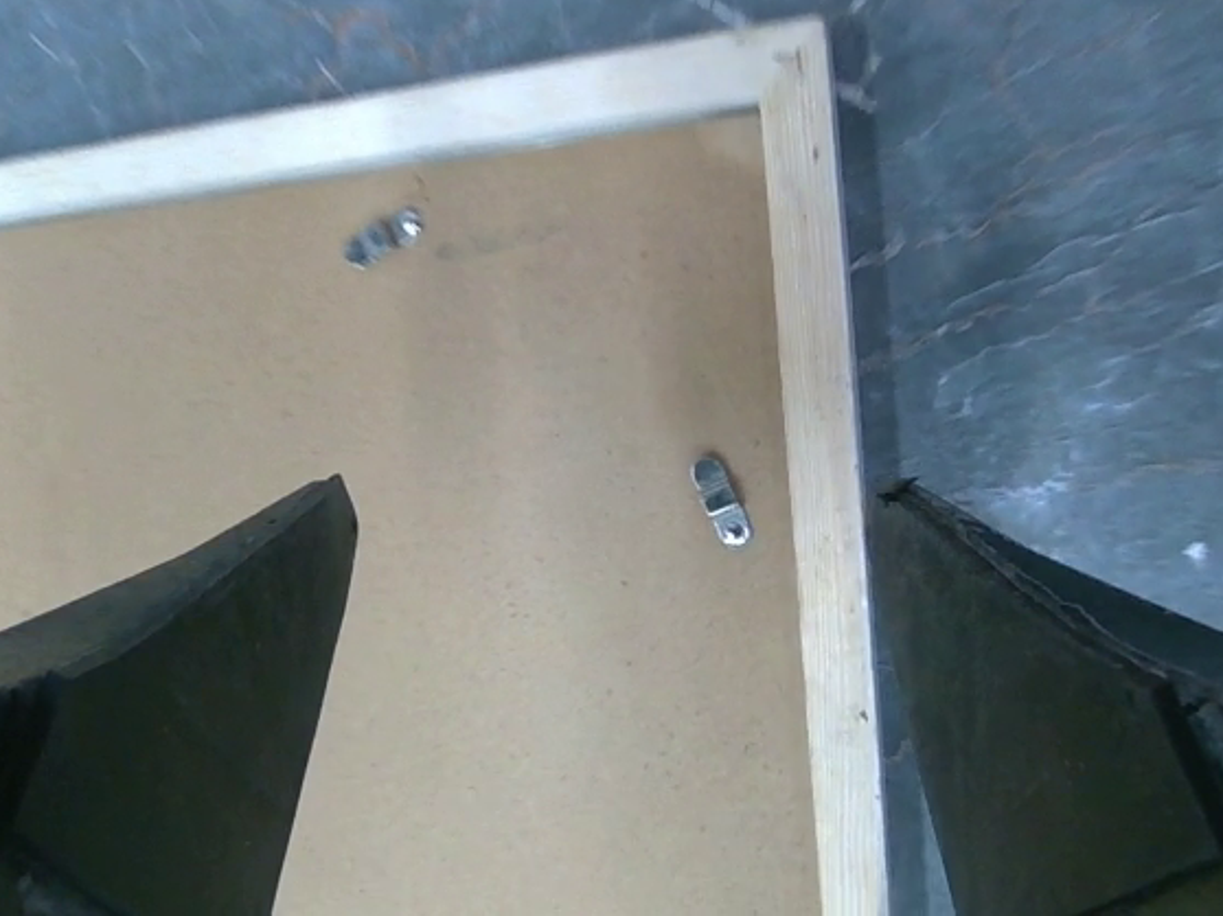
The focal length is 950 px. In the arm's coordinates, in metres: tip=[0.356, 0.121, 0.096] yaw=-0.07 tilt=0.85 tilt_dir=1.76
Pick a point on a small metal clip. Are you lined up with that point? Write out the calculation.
Small metal clip: pixel (722, 505)
Spot straight below the gripper: (708, 436)
Gap right in the image ≈ 0.003 m
Gap up in the image ≈ -0.017 m
Image right, in the arm's axes = (cos(yaw), sin(yaw)) = (cos(-0.07), sin(-0.07)) = (0.998, -0.070)
Image up, in the arm's axes = (-sin(yaw), cos(yaw)) = (0.070, 0.998)
Move = gap right × image right + gap up × image up = 0.003 × (0.998, -0.070) + (-0.017) × (0.070, 0.998) = (0.002, -0.017) m
New position = tip + move = (0.356, 0.121) + (0.002, -0.017) = (0.358, 0.104) m
Length of the move = √(0.002² + (-0.017)²) = 0.017 m
Lined up (within 0.02 m)? 0.017 < 0.02, so yes
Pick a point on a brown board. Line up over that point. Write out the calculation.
Brown board: pixel (71, 384)
Spot straight below the gripper: (708, 436)
Gap right in the image ≈ -0.196 m
Gap up in the image ≈ 0.009 m
Image right, in the arm's axes = (cos(yaw), sin(yaw)) = (cos(-0.07), sin(-0.07)) = (0.998, -0.070)
Image up, in the arm's axes = (-sin(yaw), cos(yaw)) = (0.070, 0.998)
Move = gap right × image right + gap up × image up = -0.196 × (0.998, -0.070) + 0.009 × (0.070, 0.998) = (-0.195, 0.023) m
New position = tip + move = (0.356, 0.121) + (-0.195, 0.023) = (0.161, 0.144) m
Length of the move = √((-0.195)² + 0.023²) = 0.196 m
Lined up before the move (within 0.02 m)? 0.196 ≥ 0.02, so no
